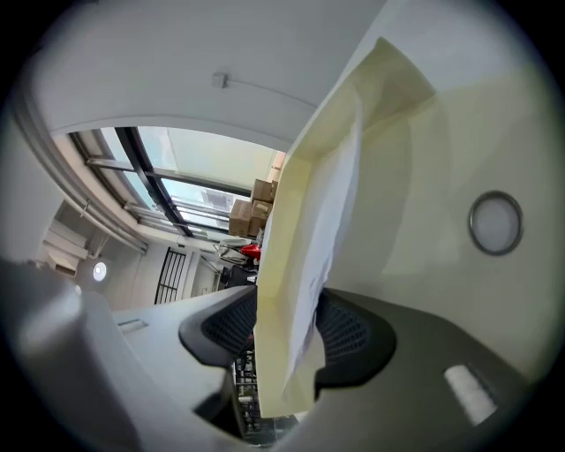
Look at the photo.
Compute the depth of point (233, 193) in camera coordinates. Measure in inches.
I'd estimate 70.2 inches.

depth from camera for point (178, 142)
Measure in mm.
I'd estimate 1115 millimetres.

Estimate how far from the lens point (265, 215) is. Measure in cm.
Roughly 109.4 centimetres from the viewpoint.

